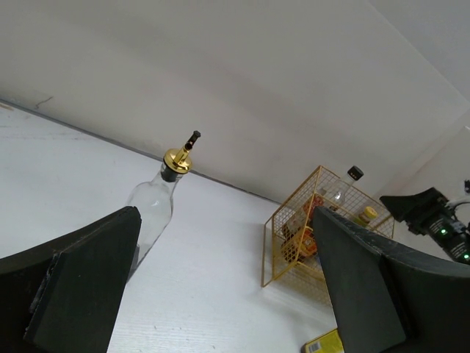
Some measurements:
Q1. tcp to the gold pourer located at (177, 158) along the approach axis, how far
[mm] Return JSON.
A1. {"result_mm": 150}

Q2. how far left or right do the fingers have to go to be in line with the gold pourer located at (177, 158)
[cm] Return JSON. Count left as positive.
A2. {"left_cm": 6.3}

